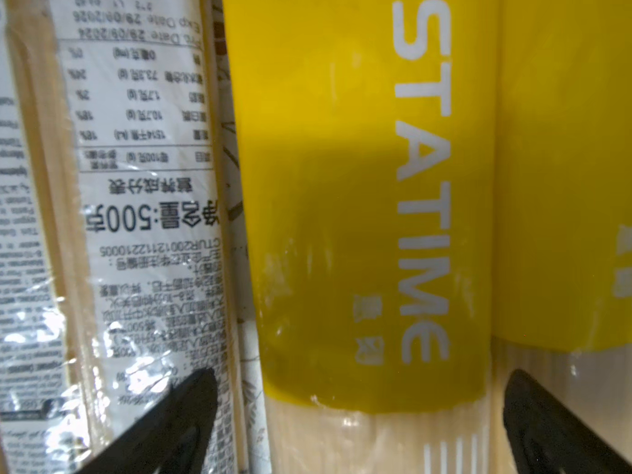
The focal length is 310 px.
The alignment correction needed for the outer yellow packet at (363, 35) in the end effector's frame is 0.2 centimeters to the right and 9.0 centimeters up.
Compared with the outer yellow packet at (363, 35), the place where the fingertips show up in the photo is lower.
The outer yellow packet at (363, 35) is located 9.6 centimeters from the end effector's fingertips.
